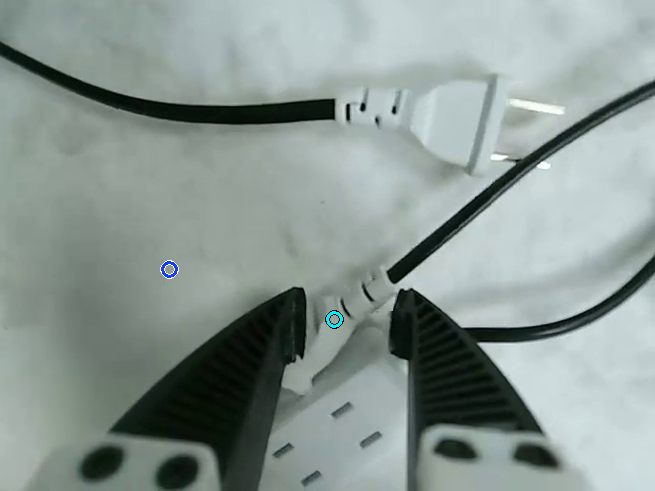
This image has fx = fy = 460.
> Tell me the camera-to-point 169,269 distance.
13.7 centimeters.
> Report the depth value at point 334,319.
12.7 centimeters.
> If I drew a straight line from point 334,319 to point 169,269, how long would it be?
5.2 centimeters.
